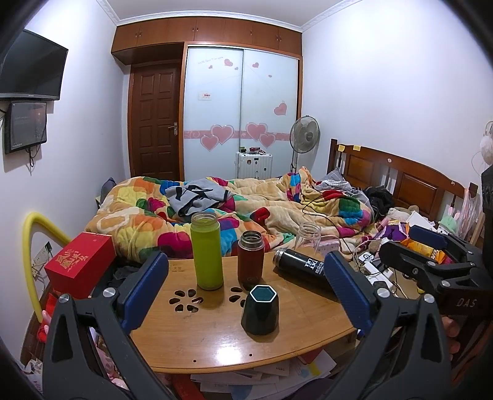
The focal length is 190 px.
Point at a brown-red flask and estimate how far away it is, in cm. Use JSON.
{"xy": [251, 257], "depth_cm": 40.2}
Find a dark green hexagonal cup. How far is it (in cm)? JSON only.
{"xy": [260, 311], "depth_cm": 27.9}
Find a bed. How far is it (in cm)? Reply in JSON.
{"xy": [247, 208], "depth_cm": 98.9}
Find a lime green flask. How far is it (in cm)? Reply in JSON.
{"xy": [206, 250], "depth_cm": 36.9}
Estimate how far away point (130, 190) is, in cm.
101.6
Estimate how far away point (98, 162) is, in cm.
168.7
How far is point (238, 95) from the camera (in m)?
2.127
